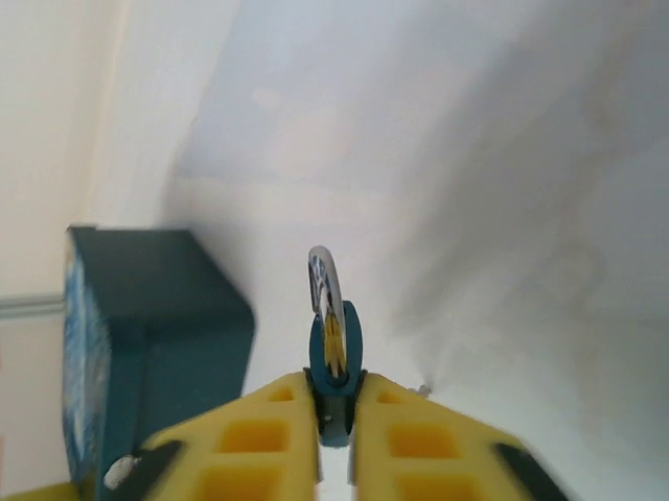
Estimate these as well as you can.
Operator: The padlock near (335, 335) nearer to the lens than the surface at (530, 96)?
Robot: yep
